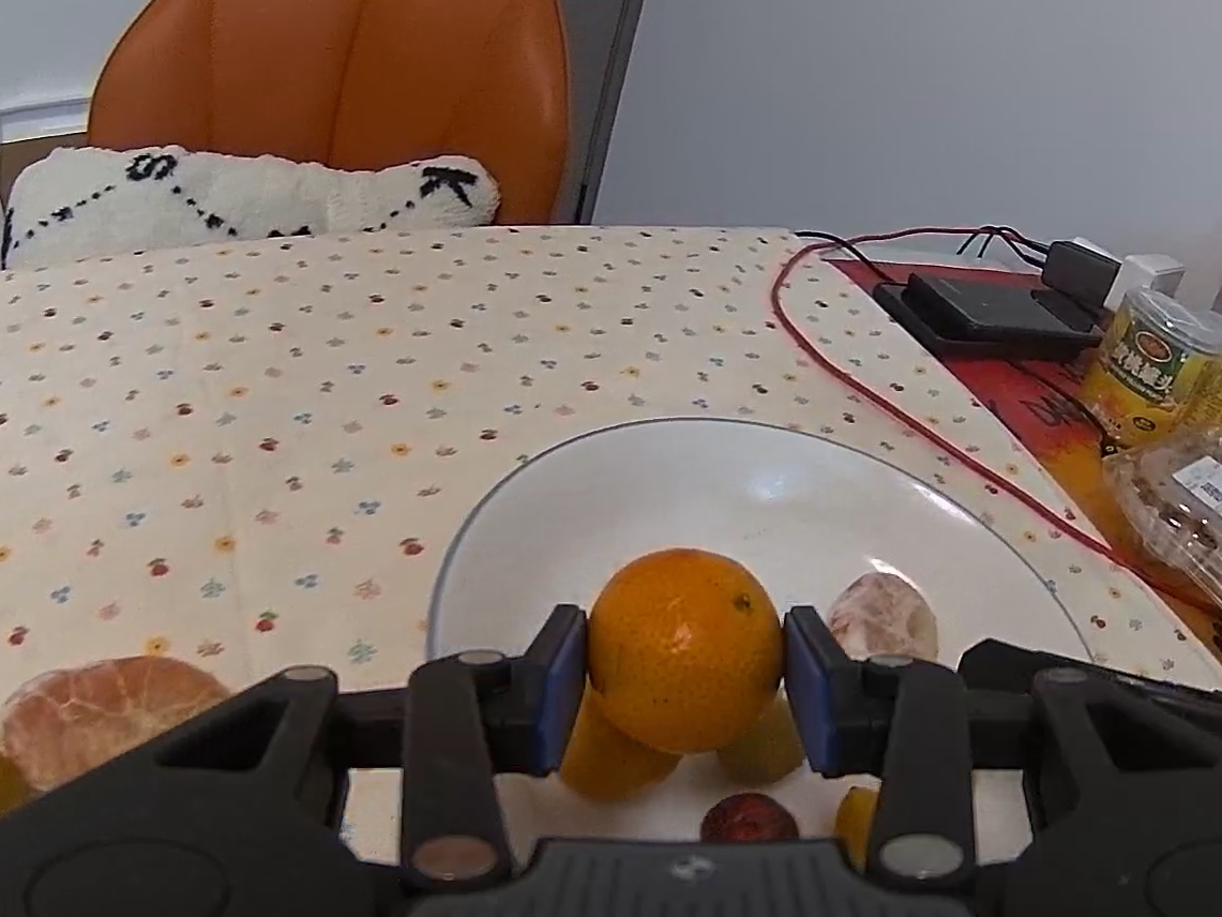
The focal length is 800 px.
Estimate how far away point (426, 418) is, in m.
0.311
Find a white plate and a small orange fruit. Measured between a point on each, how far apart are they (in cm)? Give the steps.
White plate: at (815, 514), depth ≈ 28.9 cm
Small orange fruit: at (684, 635), depth ≈ 13.6 cm
Difference across the image ≈ 4.7 cm
Depth difference = 28.9 - 13.6 = 15.3 cm
Total distance = sqrt(difference across the image^2 + depth difference^2) = sqrt(4.7^2 + 15.3^2) = 16.0 cm
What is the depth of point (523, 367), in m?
0.356
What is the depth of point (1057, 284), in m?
0.631
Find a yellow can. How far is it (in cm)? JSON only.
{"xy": [1155, 355], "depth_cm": 42.7}
